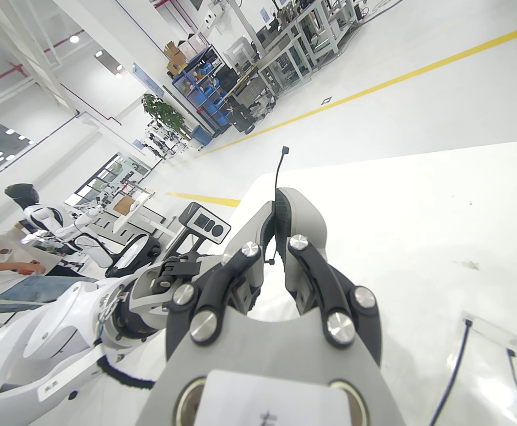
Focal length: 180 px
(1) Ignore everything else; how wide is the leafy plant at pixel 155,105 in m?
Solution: 0.54
